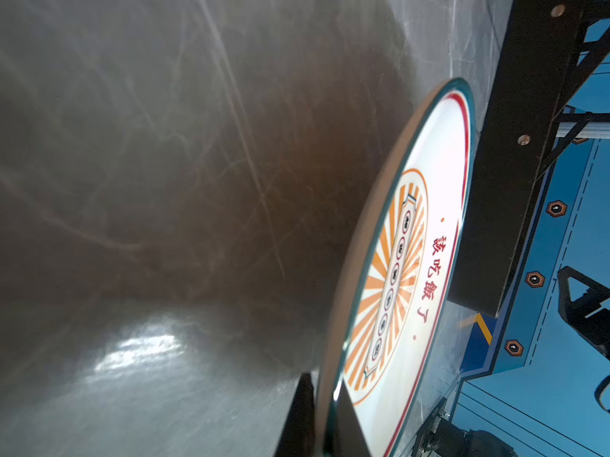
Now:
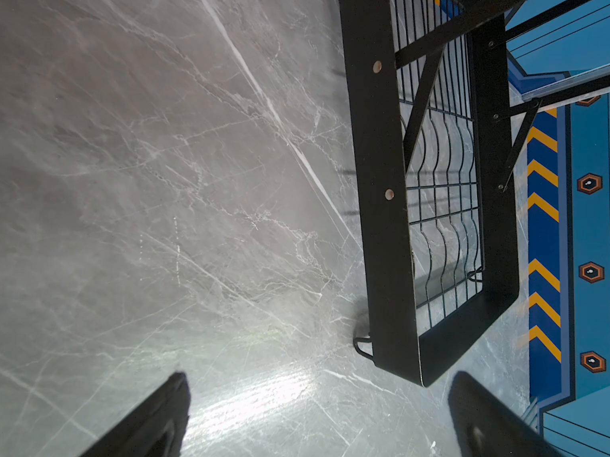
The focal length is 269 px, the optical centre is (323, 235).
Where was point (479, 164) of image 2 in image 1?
hidden
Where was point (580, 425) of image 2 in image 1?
[489, 393]
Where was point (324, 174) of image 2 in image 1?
hidden
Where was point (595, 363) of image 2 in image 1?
[515, 349]
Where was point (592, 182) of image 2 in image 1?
[558, 208]
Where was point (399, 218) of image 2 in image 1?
[528, 165]
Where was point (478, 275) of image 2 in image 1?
hidden
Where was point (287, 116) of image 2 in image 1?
[457, 25]
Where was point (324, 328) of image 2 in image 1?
hidden
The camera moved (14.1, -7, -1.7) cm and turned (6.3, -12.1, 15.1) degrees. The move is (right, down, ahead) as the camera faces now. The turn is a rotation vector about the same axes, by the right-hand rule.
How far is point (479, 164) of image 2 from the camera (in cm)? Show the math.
Same point in image 1: hidden, so can't triangulate
Depth ≈ 41.7 cm
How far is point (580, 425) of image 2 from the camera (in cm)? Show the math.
Same point in image 1: (489, 393)
Lens distortion: small, but non-square pixels can throw off triangulation
Depth ≈ 64.6 cm
